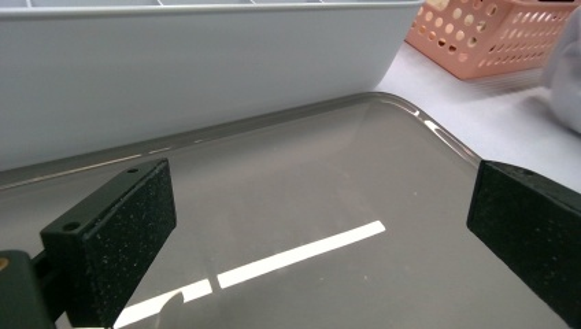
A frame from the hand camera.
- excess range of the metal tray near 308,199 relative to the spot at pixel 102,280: 10 cm
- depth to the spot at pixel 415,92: 28 cm
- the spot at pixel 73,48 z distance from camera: 12 cm
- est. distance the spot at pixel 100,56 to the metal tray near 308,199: 12 cm
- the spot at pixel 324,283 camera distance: 13 cm
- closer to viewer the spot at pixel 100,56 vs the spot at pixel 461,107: The spot at pixel 100,56
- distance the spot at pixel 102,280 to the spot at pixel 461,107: 30 cm
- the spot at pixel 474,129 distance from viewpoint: 26 cm
